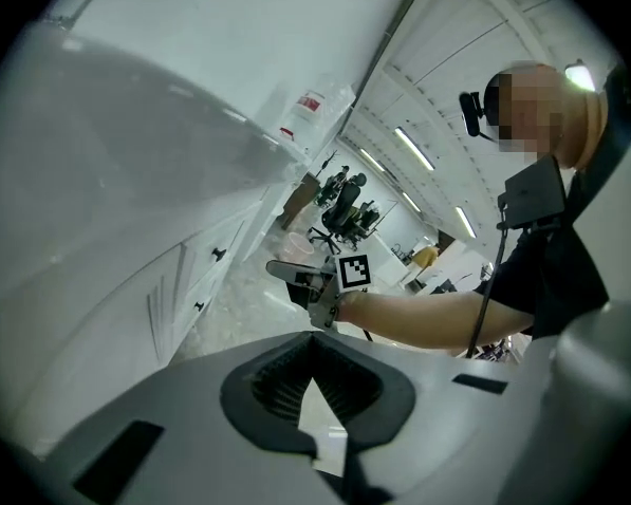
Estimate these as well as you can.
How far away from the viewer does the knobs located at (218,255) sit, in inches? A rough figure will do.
I'd estimate 13 in.

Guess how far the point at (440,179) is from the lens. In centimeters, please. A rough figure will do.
352 cm or so.

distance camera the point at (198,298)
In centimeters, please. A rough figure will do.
Around 39 cm.

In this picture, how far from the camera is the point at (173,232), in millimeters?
Maybe 130 mm.

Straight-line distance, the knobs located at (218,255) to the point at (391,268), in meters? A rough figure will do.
roughly 3.93 m

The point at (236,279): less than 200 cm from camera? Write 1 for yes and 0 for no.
1

